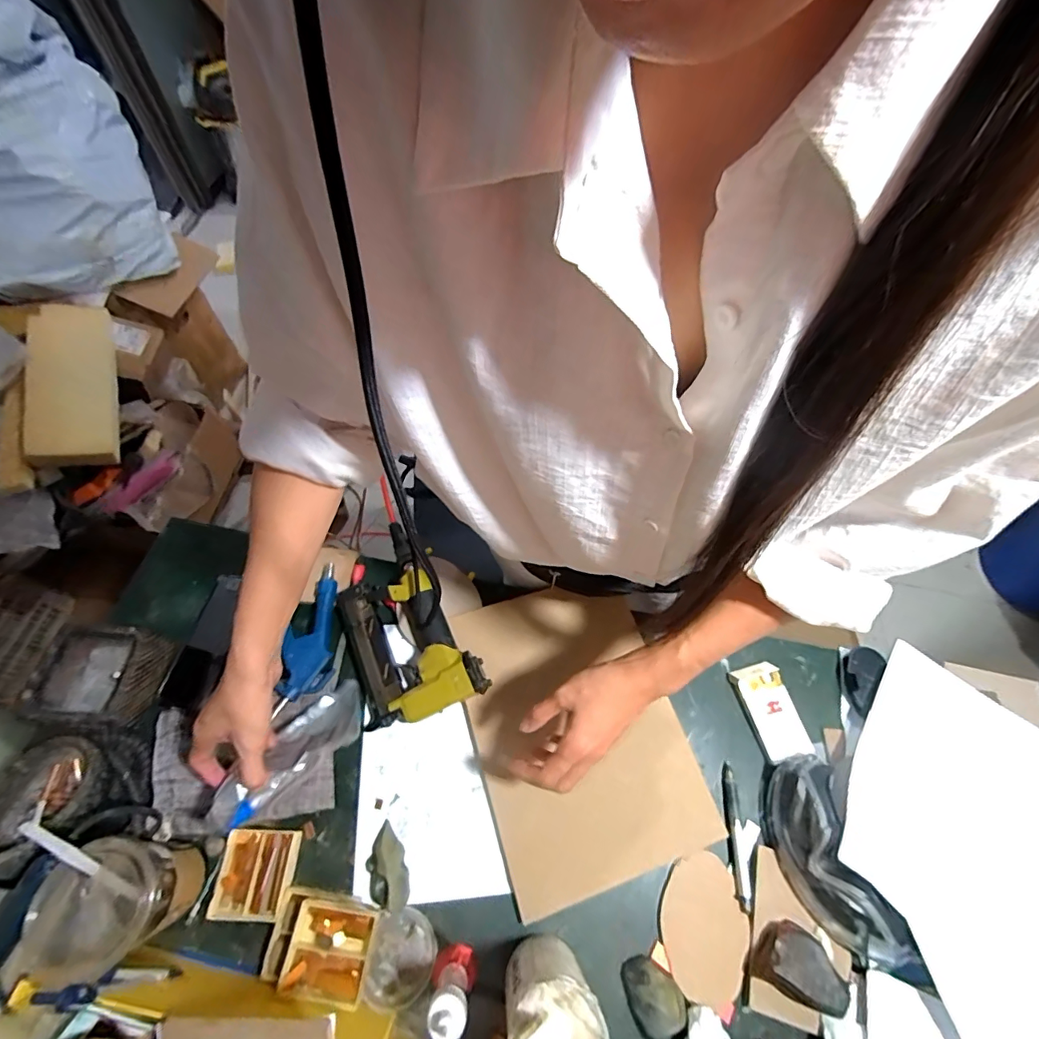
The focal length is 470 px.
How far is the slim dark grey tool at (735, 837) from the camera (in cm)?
52.1
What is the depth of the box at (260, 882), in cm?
48.4
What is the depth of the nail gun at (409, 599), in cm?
58.6
